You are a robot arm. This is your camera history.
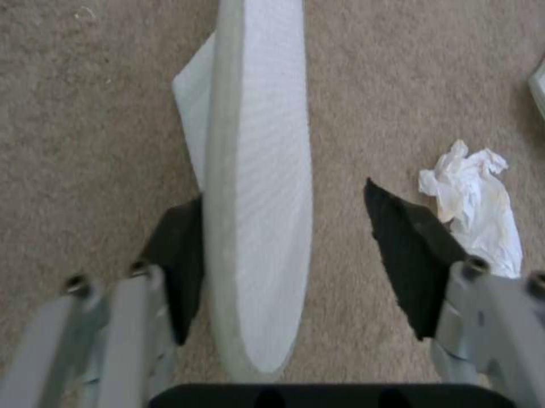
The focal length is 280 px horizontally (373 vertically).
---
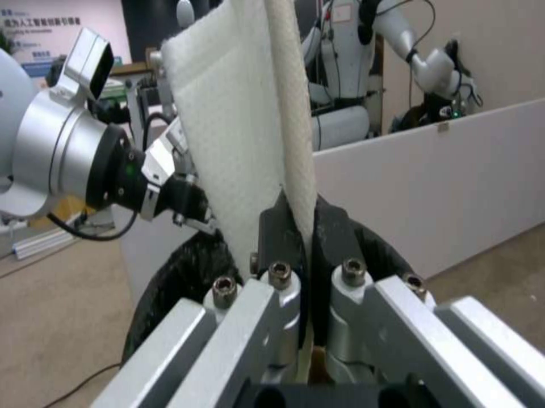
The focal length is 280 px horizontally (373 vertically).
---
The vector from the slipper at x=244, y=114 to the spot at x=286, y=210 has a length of forty-six millimetres.
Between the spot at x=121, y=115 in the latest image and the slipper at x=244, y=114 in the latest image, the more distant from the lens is the spot at x=121, y=115 in the latest image.
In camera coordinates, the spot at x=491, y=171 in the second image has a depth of nine hundred sixty-four millimetres.
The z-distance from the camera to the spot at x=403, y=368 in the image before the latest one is two hundred six millimetres.
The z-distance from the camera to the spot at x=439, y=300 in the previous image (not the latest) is eighty-five millimetres.
